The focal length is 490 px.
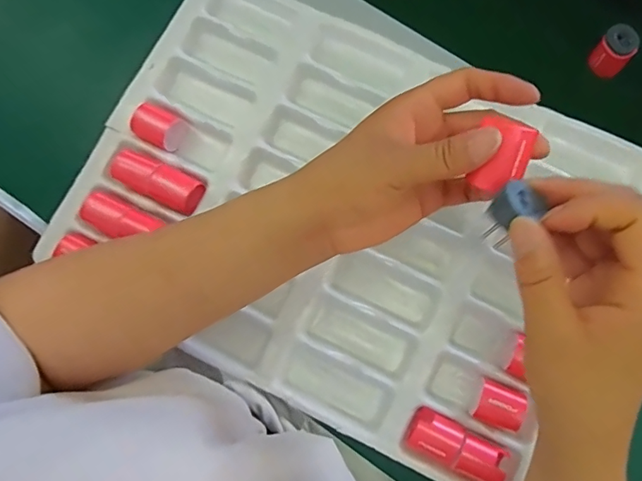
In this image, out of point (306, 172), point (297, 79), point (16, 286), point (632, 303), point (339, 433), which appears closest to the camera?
point (632, 303)

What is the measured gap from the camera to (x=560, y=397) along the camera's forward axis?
230 mm

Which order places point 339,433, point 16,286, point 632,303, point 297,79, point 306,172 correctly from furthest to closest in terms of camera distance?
point 297,79 > point 339,433 > point 16,286 > point 306,172 > point 632,303

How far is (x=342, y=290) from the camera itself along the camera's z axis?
0.414 m

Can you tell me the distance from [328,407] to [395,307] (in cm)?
9.7

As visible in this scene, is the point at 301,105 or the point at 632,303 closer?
the point at 632,303

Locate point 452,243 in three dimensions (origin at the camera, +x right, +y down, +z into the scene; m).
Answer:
(0.113, 0.002, 0.409)

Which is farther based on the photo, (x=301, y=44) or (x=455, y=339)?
(x=301, y=44)

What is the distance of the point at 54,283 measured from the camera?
1.093 ft

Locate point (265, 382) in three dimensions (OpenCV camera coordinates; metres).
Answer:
(-0.042, 0.112, 0.397)

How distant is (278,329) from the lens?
1.333 ft

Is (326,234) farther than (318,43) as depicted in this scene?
No

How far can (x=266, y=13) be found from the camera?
0.467m

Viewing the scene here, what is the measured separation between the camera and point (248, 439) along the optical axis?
28.1 cm

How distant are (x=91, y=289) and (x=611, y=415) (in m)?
0.305

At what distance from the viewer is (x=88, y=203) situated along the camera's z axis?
0.440 meters

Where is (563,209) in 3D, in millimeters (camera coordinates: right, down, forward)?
(111, -14, 212)

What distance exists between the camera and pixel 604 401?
0.725 ft

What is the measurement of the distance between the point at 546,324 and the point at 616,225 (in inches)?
2.17

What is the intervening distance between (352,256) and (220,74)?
0.210m

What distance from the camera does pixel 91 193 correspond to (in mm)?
452

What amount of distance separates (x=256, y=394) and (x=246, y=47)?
30.6 centimetres

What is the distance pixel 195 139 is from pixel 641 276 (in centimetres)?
38.0
